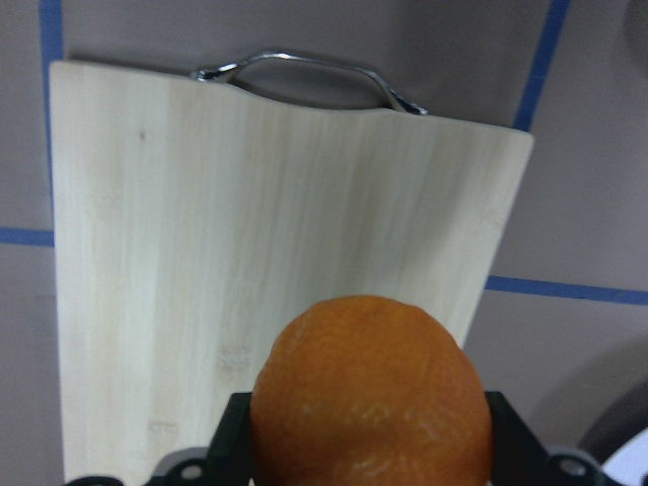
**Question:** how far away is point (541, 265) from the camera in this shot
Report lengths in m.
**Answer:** 0.30 m

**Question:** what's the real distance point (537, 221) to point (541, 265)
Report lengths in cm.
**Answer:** 3 cm

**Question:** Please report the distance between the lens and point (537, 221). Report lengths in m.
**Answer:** 0.29 m

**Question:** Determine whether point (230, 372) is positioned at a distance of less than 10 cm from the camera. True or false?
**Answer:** false

